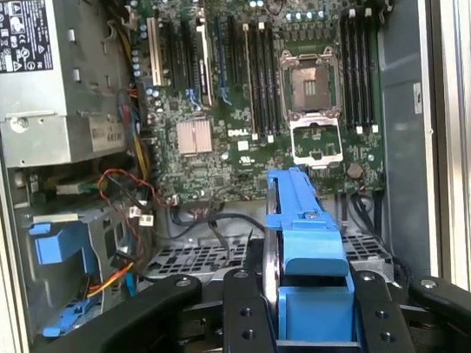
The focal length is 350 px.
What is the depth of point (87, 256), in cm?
38.1
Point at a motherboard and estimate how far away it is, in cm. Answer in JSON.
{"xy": [255, 72], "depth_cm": 45.4}
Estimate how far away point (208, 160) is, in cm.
46.9
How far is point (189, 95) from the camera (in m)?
0.46
